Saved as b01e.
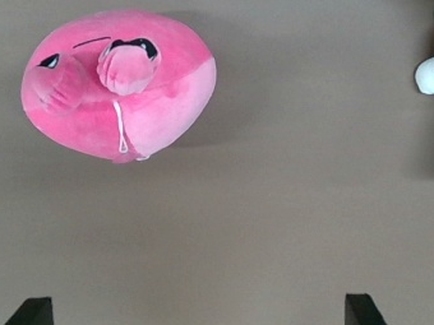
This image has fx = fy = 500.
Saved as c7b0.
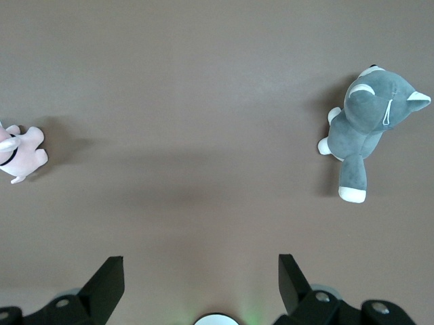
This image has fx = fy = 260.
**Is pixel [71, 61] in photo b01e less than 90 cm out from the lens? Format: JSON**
{"result": true}

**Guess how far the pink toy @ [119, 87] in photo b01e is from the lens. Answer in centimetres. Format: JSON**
{"result_cm": 37.8}

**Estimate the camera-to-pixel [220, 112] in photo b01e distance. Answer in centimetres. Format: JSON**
{"result_cm": 57.3}

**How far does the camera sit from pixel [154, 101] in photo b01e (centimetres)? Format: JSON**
{"result_cm": 43.2}

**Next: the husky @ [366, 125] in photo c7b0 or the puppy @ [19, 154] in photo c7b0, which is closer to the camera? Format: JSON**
{"result": "husky"}

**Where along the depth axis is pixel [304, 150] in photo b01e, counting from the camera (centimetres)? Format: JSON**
{"result_cm": 58.2}

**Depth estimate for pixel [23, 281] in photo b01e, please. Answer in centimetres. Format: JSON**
{"result_cm": 66.1}

